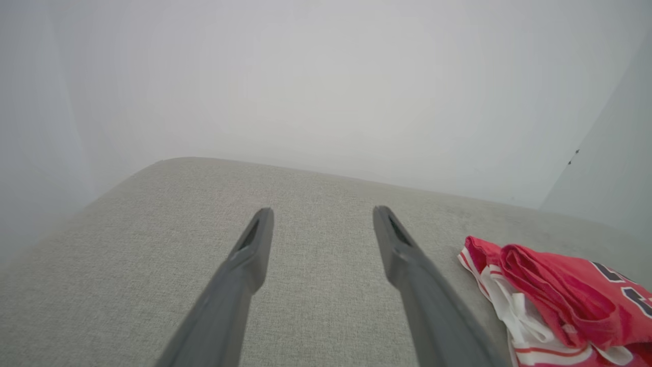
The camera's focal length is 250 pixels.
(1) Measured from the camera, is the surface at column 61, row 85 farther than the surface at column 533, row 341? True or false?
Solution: True
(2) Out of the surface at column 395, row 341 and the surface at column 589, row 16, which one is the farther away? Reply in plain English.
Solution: Farther: the surface at column 589, row 16
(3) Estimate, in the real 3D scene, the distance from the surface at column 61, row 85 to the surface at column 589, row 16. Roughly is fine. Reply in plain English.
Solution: Straight line: 127 centimeters.
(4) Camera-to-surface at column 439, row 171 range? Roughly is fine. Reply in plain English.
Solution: Close to 71 centimeters.
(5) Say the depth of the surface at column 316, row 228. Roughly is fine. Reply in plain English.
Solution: The depth is 32 centimeters.
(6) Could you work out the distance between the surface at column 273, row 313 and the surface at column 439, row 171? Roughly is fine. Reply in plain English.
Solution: Around 62 centimeters.
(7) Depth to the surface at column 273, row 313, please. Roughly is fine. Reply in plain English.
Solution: The camera is 22 centimeters from the surface at column 273, row 313.
